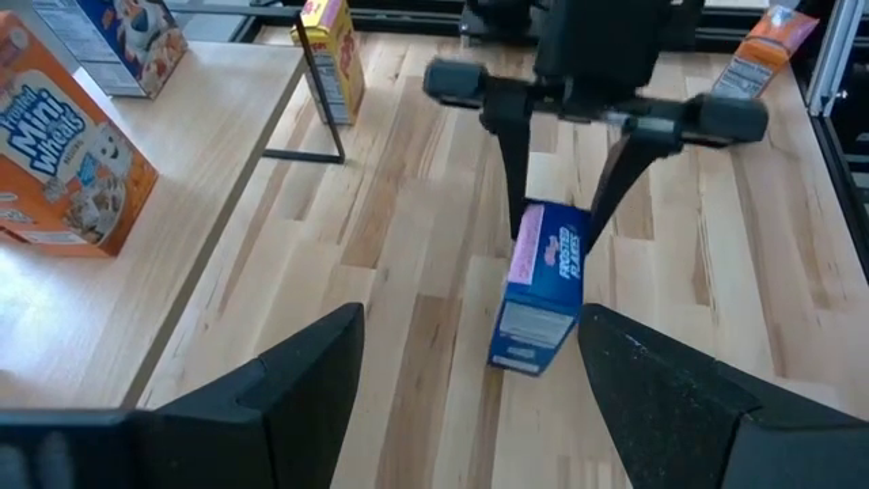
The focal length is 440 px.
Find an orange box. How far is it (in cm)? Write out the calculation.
Position in the image: (780, 33)
Endpoints: (744, 41), (781, 69)
Size in pixels = sqrt((781 - 744)^2 + (69 - 41)^2) = 46 px
Real size ≈ 4.1 cm
Distance from the camera = focal length * real size / size in pixels = 440 * 4.1 / 46 = 39.2 cm
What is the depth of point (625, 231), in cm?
44.2
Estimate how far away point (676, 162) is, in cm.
48.4
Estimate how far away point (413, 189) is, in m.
0.484
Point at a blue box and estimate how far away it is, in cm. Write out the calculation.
Position in the image: (541, 304)
Endpoints: (508, 280), (581, 298)
Size in pixels = sqrt((581 - 508)^2 + (298 - 280)^2) = 75 px
Real size ≈ 4.1 cm
Distance from the camera = focal length * real size / size in pixels = 440 * 4.1 / 75 = 24.1 cm
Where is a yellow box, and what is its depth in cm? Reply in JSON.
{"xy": [327, 21], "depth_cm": 44.4}
